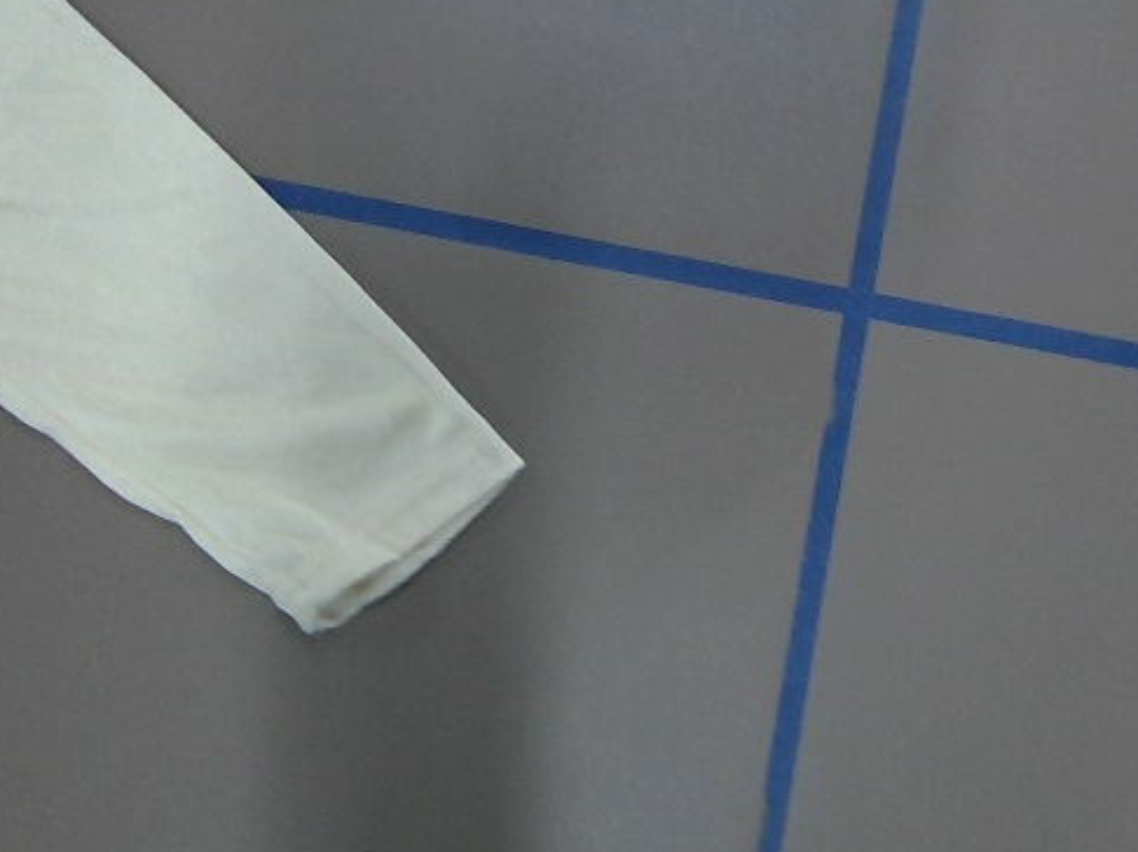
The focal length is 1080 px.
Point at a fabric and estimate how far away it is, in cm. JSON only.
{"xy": [122, 284], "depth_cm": 39.4}
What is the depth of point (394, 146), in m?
0.40
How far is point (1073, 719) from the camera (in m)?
0.40
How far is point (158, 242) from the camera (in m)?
0.40
